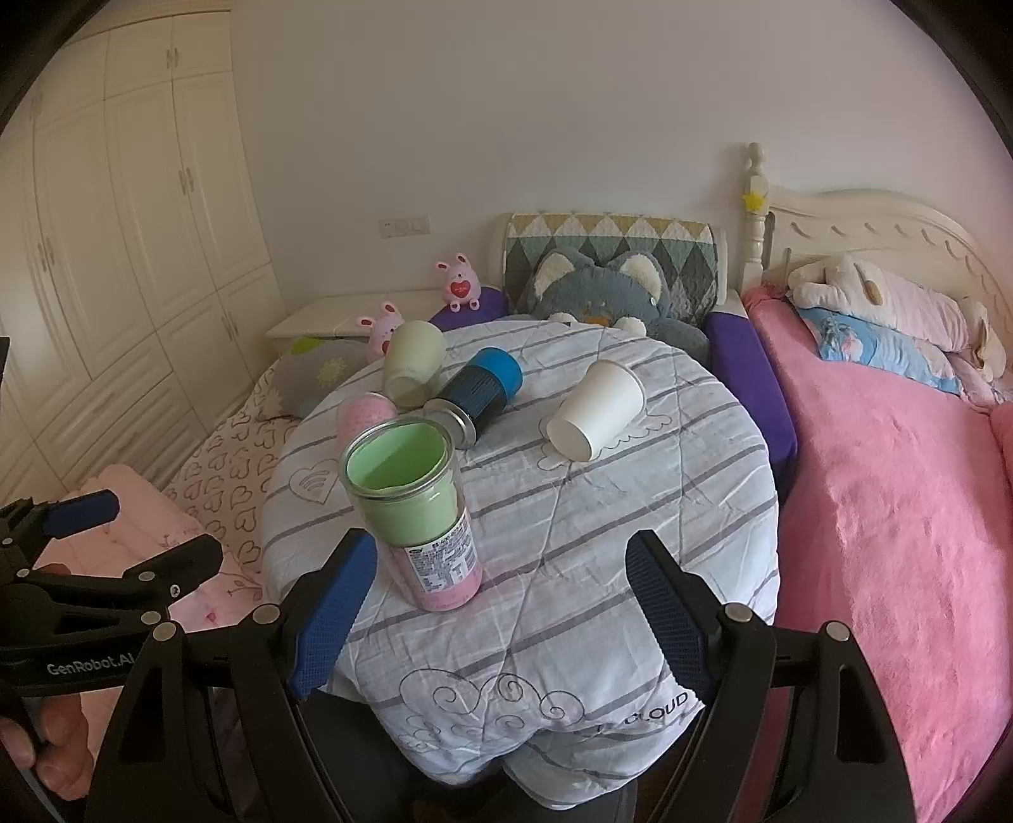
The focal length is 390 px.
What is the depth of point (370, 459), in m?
0.227
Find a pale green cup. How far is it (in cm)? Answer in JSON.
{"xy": [399, 467], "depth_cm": 23.9}
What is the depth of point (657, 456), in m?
0.361
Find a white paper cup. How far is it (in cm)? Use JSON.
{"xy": [606, 401], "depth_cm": 35.2}
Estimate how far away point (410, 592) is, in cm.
25.8
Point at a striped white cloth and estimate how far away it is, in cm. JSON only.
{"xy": [550, 675], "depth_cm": 21.7}
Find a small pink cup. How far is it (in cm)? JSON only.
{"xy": [360, 413], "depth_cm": 38.1}
